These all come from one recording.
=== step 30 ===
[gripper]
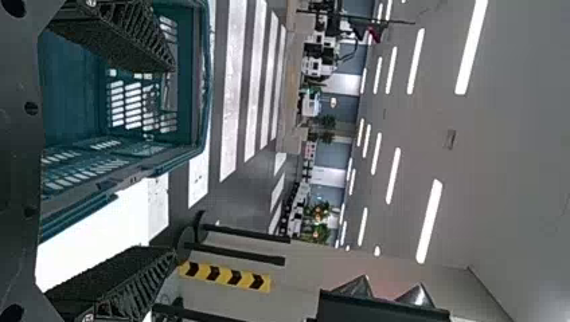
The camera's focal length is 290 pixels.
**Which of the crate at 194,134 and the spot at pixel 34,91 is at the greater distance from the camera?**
The crate at 194,134.

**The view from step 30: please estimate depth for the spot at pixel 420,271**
9.2 feet.

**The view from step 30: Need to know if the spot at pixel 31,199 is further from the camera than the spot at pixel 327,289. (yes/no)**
No.

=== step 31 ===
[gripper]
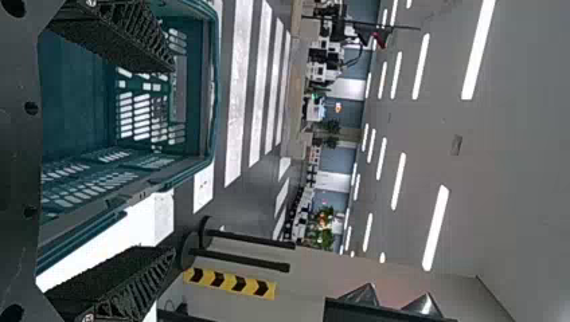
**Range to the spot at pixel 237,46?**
9.9 feet.

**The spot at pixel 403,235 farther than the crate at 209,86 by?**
16.5 feet.

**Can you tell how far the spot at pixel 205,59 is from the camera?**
1.2 feet.

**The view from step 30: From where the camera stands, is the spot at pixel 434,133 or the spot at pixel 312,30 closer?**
The spot at pixel 434,133.

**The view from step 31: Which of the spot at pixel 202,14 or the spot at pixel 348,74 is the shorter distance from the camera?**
The spot at pixel 202,14.

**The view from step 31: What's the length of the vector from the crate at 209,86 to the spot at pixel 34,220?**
1.0 feet.

